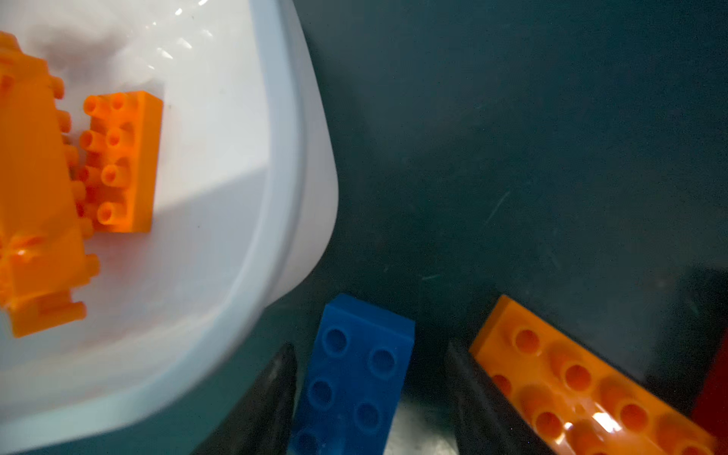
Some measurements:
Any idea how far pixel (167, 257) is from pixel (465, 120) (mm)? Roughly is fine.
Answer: 150 mm
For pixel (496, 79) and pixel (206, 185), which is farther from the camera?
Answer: Pixel (206, 185)
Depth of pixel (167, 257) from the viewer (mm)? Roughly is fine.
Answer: 124 mm
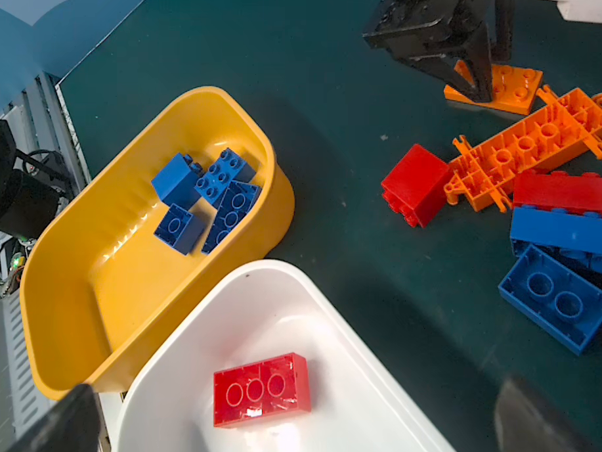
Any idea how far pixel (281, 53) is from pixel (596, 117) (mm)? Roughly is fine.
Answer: 298 mm
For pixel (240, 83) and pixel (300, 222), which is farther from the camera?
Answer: Pixel (240, 83)
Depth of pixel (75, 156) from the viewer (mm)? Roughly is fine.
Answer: 564 mm
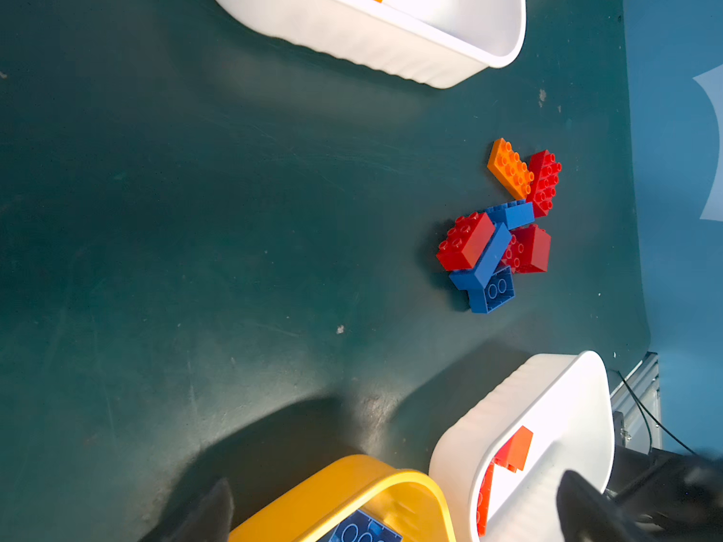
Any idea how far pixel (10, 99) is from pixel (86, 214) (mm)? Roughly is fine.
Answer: 49 mm
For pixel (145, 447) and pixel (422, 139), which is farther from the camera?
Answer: Pixel (422, 139)
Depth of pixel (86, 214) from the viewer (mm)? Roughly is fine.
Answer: 174 mm
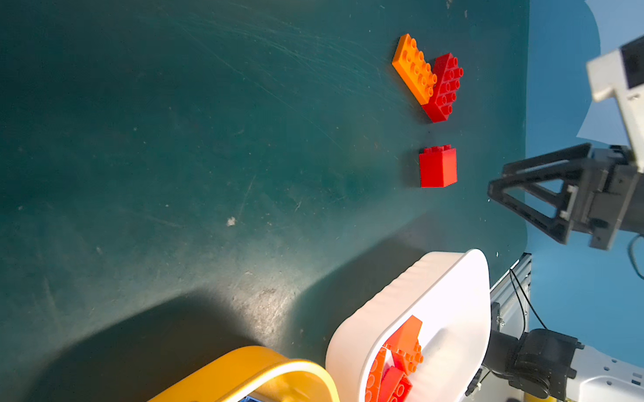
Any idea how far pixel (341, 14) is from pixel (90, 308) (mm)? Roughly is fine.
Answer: 270 mm
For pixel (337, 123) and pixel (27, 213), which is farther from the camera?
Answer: Pixel (337, 123)
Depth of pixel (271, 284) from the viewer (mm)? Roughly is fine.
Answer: 235 mm
